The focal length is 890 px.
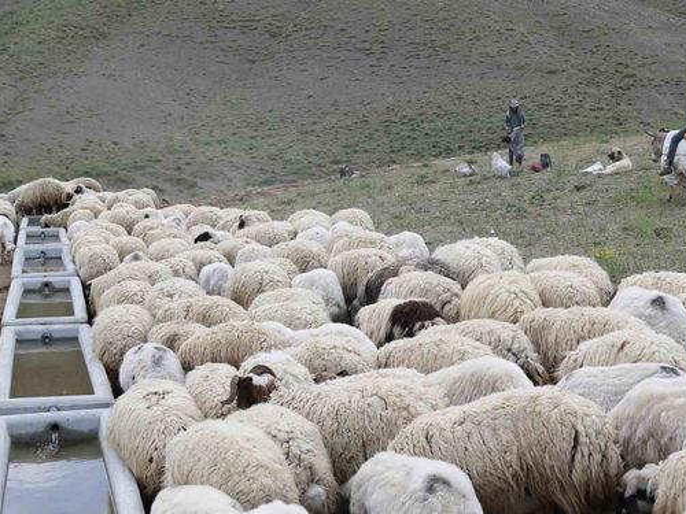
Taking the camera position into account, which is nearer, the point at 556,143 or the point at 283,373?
the point at 283,373

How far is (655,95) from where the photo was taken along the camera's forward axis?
3827cm

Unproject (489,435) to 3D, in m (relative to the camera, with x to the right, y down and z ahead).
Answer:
(0.86, 1.05, 5.23)

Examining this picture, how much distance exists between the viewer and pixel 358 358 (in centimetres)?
709

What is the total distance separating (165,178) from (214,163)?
8.17 feet

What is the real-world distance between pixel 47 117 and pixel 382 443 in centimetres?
3163

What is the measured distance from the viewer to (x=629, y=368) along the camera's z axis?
591 cm

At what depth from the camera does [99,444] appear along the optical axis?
709 cm

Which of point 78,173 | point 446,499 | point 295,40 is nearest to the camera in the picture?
point 446,499

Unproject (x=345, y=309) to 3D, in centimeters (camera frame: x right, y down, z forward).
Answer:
(2, 57, 976)

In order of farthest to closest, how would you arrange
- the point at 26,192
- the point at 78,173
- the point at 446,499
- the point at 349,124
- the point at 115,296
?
the point at 349,124
the point at 78,173
the point at 26,192
the point at 115,296
the point at 446,499

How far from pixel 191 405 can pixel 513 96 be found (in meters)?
33.4

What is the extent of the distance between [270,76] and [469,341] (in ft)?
118

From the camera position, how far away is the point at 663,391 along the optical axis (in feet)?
17.3

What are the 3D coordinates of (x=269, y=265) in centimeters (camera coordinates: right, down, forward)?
(-84, 9, 1018)

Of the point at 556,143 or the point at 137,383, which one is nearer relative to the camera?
the point at 137,383

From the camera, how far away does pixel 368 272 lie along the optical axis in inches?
405

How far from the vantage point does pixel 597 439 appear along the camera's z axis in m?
5.13

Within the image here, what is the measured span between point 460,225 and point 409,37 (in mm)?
31667

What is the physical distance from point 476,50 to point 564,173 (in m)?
24.5

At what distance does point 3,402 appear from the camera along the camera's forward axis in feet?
24.2

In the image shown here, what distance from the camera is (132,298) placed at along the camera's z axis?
969 cm

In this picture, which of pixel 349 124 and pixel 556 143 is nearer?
pixel 556 143
